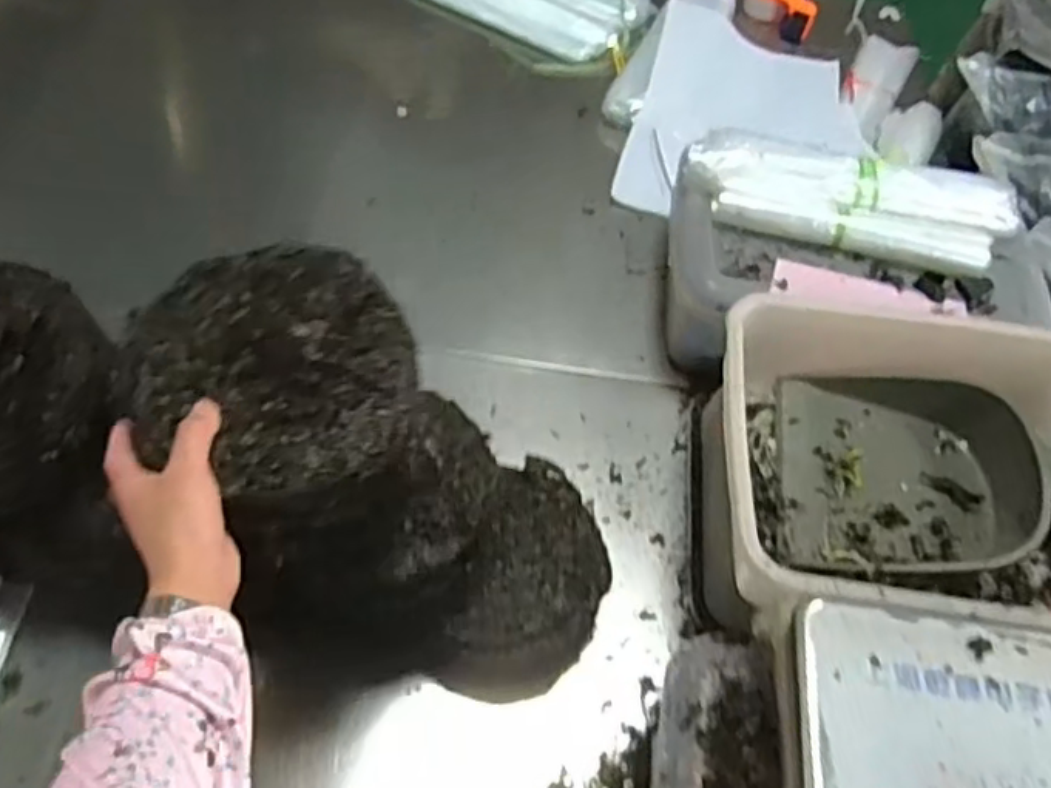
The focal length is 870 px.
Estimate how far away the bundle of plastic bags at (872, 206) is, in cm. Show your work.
Endpoints: (679, 167), (1024, 229)
True size ~ 41.6 cm
Size in pixels = sqrt((1024 - 679)**2 + (229 - 167)**2) = 351 px
Distance = focal length * true size / size in pixels = 870 * 41.6 / 351 = 103.1 cm
